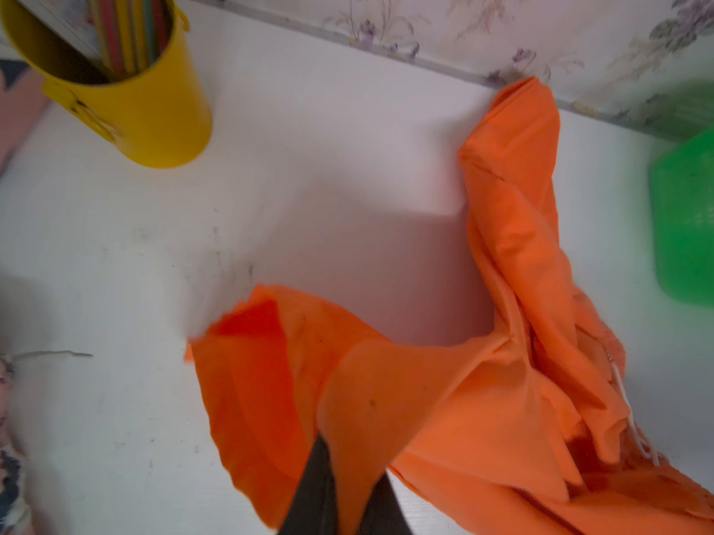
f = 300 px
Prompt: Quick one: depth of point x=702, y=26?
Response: about 33.7 cm

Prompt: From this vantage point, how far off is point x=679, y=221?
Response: about 40.8 cm

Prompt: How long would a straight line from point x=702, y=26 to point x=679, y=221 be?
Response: about 20.9 cm

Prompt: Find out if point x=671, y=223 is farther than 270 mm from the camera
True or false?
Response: true

